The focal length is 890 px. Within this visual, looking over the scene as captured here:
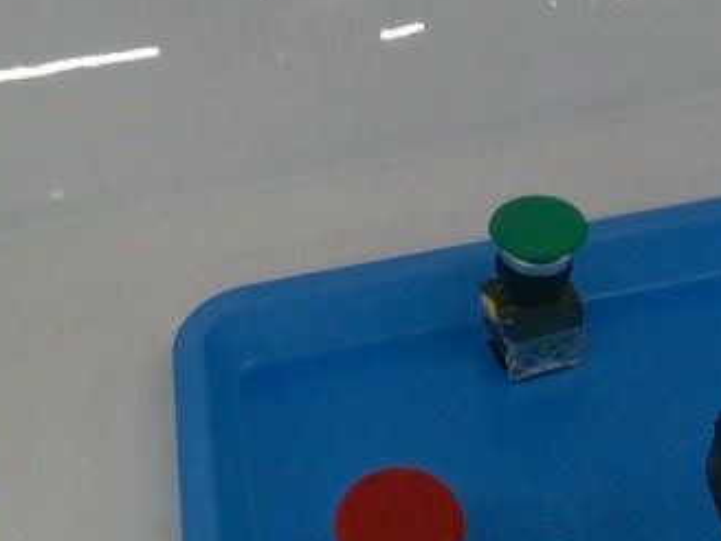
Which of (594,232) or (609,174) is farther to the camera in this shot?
(609,174)

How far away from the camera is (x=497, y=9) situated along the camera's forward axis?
0.546 metres

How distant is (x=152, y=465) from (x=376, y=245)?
0.178 m

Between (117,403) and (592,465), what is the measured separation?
21.4cm

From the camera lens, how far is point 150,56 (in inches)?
20.28

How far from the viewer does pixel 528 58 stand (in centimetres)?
55.8

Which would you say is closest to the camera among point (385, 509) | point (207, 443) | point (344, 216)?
point (385, 509)

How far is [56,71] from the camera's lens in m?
0.508

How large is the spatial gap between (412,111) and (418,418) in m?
0.233

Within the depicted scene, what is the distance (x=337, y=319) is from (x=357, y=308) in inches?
0.42

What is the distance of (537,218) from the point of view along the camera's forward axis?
14.50 inches

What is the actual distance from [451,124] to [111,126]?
0.695 ft

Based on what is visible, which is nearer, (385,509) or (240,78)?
(385,509)

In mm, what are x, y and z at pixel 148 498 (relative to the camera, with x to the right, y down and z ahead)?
(-91, 97, 370)

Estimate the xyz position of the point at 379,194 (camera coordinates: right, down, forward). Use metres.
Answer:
(0.010, -0.045, 0.529)

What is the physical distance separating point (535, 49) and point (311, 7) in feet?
0.470

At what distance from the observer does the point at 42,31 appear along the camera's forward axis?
1.638 ft

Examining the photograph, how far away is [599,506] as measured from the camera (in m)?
0.352

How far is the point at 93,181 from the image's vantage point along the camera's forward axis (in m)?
0.531

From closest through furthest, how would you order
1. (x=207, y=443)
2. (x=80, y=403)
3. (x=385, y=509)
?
(x=385, y=509)
(x=207, y=443)
(x=80, y=403)

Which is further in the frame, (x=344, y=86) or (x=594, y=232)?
(x=344, y=86)

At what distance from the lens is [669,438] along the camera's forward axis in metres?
0.376

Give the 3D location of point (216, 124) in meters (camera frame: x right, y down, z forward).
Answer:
(-0.089, -0.090, 0.534)
